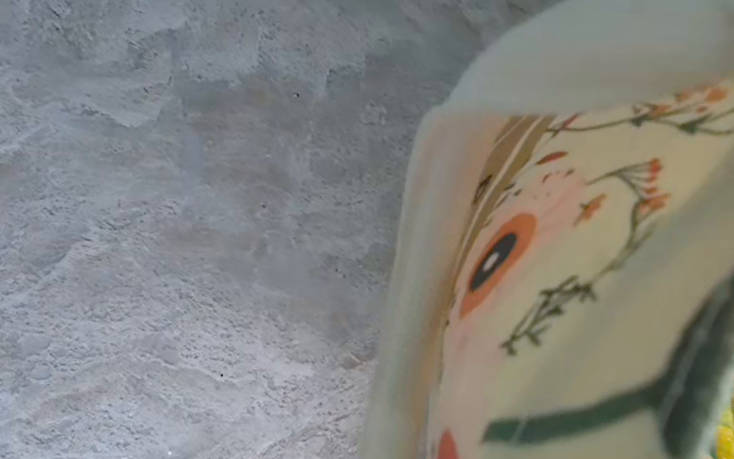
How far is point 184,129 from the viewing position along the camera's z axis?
1.105 feet

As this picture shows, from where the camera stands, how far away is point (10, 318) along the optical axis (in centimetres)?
31.0

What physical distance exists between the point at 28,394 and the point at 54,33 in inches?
5.99

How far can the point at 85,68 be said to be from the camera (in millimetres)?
335

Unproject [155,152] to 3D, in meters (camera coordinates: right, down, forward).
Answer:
(-0.094, -0.033, 0.332)

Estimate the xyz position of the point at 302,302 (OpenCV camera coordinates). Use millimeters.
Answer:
(-28, 35, 329)

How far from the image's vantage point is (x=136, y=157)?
0.33m

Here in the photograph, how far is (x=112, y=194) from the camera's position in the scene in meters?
0.33

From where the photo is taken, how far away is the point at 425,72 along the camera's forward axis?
14.35 inches

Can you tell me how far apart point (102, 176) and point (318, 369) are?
0.13 meters

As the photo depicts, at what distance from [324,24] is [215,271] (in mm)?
137

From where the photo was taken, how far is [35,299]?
313 millimetres

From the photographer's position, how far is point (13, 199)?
0.32 metres

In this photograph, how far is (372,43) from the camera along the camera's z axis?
0.36 m

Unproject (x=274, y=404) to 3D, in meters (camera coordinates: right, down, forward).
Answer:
(-0.040, 0.079, 0.318)
